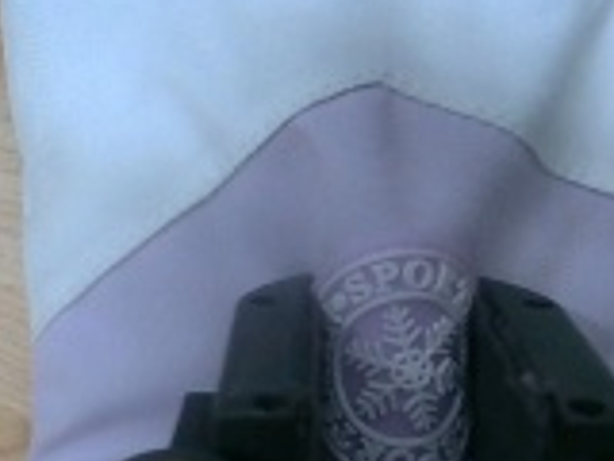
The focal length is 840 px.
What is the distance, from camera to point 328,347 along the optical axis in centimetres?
9.7

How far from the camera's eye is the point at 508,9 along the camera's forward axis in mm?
118

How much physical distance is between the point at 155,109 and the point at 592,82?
0.200 feet

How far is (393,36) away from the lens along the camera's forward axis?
4.39 inches

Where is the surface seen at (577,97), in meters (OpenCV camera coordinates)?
(0.038, -0.018, 0.119)

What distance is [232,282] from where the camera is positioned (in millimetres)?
103

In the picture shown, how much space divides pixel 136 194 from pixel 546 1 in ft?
0.205

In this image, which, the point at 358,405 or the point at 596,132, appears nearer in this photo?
the point at 358,405

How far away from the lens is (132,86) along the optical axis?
11.3 centimetres

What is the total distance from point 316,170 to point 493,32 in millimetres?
33

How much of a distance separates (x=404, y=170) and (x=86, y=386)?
0.154 feet

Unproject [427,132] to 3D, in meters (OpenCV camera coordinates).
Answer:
(0.015, -0.012, 0.108)

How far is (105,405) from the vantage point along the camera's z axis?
0.097 m

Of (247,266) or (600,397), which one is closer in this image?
(600,397)

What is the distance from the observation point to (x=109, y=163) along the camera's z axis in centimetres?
11.0

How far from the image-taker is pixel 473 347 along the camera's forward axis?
0.095 metres

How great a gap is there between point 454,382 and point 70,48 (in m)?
0.070

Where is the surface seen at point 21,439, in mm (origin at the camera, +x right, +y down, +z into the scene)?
(-42, 31, 119)

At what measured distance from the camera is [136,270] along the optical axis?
0.104 meters

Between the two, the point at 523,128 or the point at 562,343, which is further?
the point at 523,128

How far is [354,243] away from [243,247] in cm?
1.4
